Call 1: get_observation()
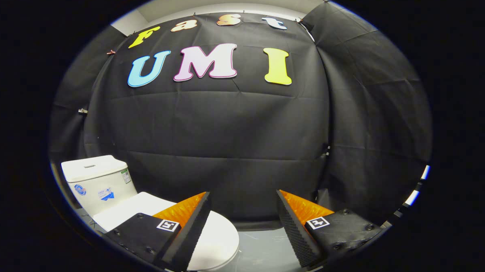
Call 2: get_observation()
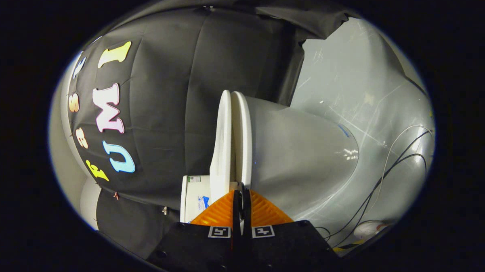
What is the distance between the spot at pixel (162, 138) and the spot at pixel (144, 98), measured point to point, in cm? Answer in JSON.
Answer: {"answer_cm": 30.4}
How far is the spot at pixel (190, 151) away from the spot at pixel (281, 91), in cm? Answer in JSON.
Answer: {"answer_cm": 69.5}
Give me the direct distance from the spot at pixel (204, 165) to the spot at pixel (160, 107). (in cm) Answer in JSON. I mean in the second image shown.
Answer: {"answer_cm": 52.2}
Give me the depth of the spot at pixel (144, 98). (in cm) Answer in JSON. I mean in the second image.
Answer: {"answer_cm": 56.0}
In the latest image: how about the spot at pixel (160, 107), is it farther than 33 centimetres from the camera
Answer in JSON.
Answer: {"answer": true}
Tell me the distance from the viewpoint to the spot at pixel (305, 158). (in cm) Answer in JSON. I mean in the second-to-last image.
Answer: {"answer_cm": 68.9}
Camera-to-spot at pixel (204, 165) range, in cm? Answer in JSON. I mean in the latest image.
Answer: {"answer_cm": 87.8}
